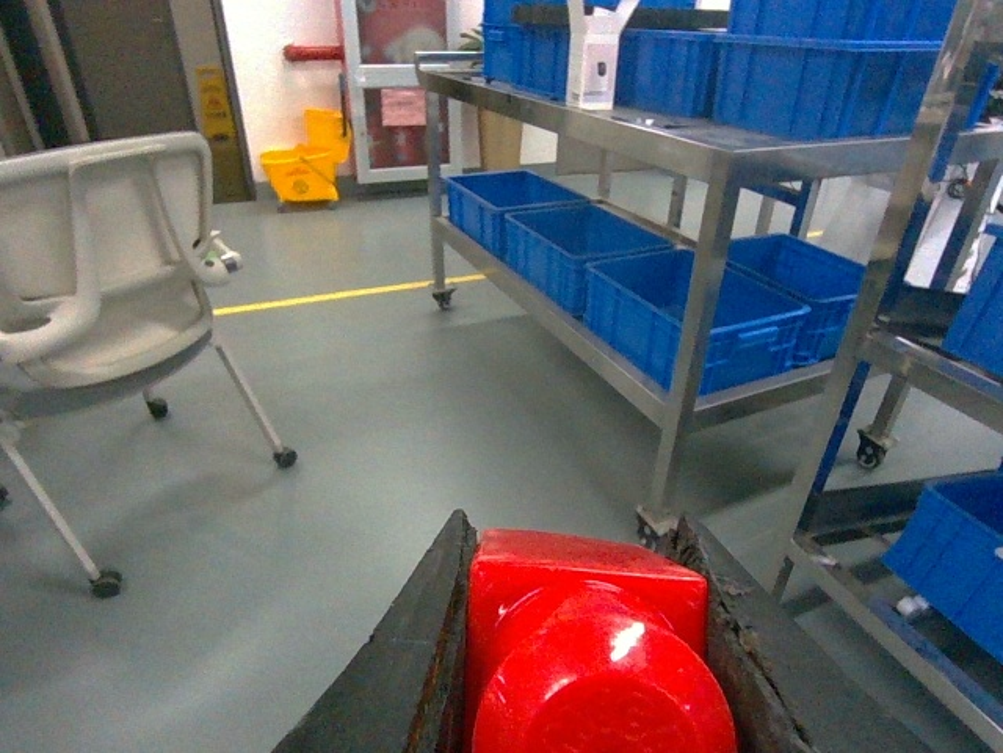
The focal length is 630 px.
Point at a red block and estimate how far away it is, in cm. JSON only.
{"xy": [594, 650], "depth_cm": 6.6}
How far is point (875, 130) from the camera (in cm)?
118.2
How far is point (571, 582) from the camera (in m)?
0.081
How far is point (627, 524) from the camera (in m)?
1.546
